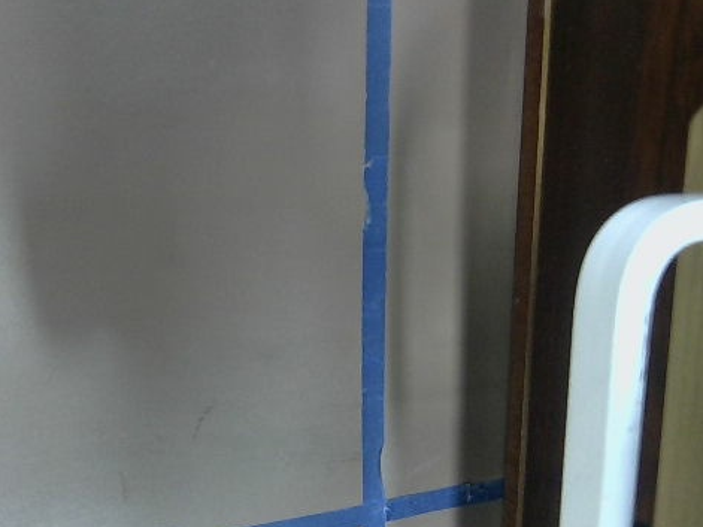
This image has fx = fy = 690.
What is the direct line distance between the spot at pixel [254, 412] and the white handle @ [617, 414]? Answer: approx. 15.4 cm
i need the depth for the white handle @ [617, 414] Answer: approx. 14.5 cm
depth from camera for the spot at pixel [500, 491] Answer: approx. 31.1 cm
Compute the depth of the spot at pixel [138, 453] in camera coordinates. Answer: approx. 25.2 cm
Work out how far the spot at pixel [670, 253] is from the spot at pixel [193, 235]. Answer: approx. 15.9 cm
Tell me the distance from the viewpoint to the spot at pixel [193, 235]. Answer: approx. 24.8 cm
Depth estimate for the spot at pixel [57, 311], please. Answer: approx. 23.6 cm
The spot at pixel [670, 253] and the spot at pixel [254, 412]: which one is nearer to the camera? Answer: the spot at pixel [670, 253]
